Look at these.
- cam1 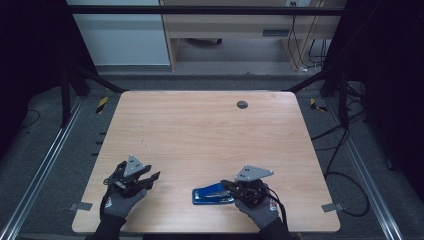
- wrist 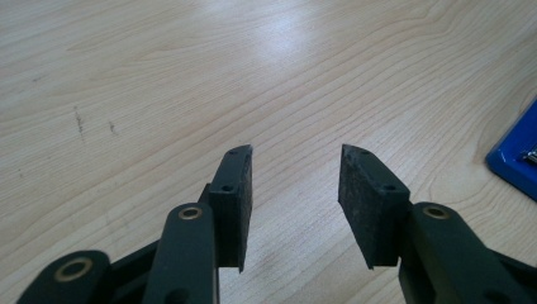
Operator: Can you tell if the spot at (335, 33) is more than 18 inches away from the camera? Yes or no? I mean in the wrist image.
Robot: No.
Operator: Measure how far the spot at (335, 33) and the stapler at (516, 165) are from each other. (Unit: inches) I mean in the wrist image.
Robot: 6.7 inches.
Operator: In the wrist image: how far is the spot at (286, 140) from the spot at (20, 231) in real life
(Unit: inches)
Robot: 6.7 inches.
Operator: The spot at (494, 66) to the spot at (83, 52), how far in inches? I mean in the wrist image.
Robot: 13.9 inches.
